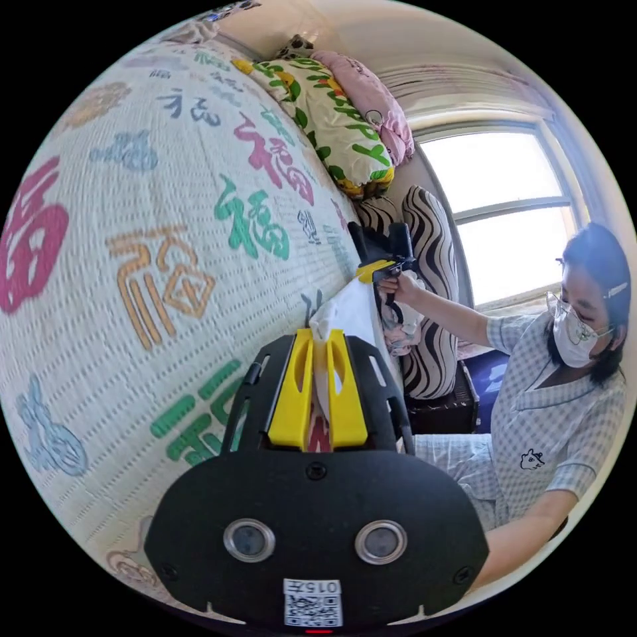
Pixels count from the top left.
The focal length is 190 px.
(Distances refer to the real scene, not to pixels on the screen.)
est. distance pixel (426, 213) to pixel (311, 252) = 0.76 metres
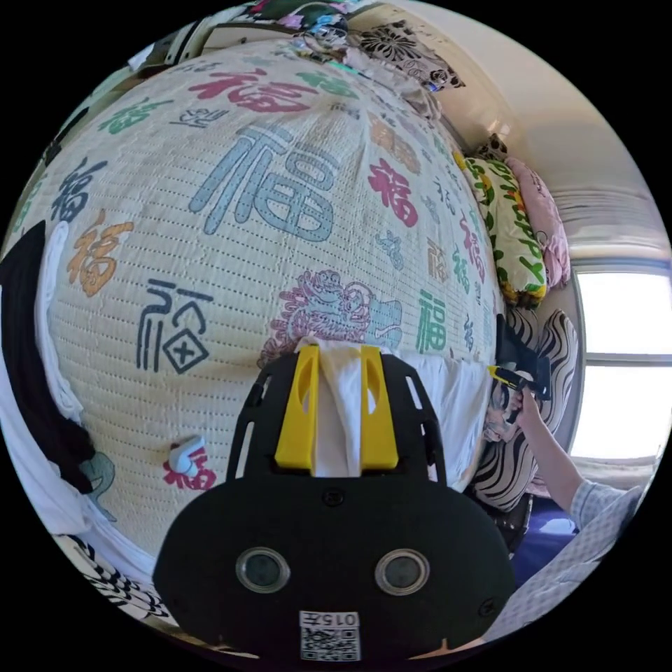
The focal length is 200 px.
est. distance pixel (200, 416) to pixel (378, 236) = 0.27 metres
